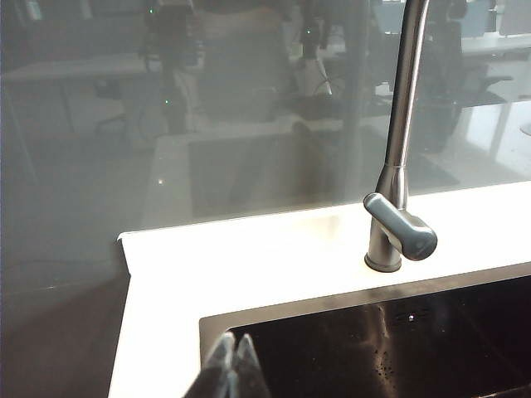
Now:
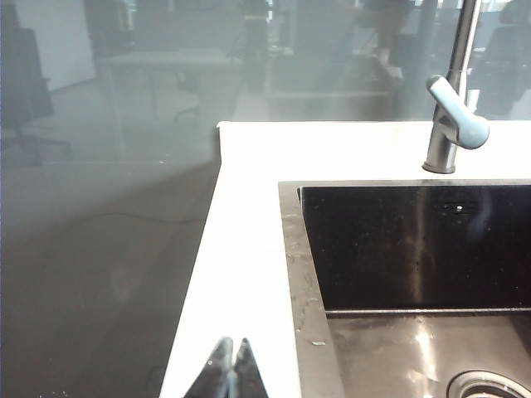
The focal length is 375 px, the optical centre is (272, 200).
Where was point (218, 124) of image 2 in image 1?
[120, 236]
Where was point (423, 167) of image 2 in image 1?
[365, 261]
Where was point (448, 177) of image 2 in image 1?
[395, 279]
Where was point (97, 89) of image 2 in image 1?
out of view
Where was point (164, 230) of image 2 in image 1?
[72, 357]
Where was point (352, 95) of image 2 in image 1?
[278, 184]
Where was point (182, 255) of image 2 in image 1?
[100, 379]
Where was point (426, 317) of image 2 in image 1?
out of view
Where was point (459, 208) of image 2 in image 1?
[410, 317]
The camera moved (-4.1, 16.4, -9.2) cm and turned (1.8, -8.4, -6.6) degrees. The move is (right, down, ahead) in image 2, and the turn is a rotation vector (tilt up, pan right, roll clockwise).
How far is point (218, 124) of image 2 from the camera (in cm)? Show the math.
Match in image 1: (120, 236)
Lens distortion: small
Corrected for the turn = (120, 236) rotated by (-1.8, 8.4, 6.6) degrees = (177, 232)
Shift in y = 232 - 124 = 108 px
Pixels from centre = 232 - 200 = 32 px
Depth = (focal length · move down - pixels from centre · move ahead) / shift = (375 · 16.4 - 32 · (-9.2)) / 108 = (6150 - (-294.4)) / 108 = 6444.4 / 108 = 59.7 cm
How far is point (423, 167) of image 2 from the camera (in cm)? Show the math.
Match in image 1: (365, 261)
Lens distortion: small
Corrected for the turn = (365, 261) rotated by (-1.8, 8.4, 6.6) degrees = (418, 291)
Shift in y = 291 - 167 = 124 px
Pixels from centre = 291 - 200 = 91 px
Depth = (focal length · move down - pixels from centre · move ahead) / shift = (375 · 16.4 - 91 · (-9.2)) / 124 = (6150 - (-837.2)) / 124 = 6987.2 / 124 = 56.3 cm
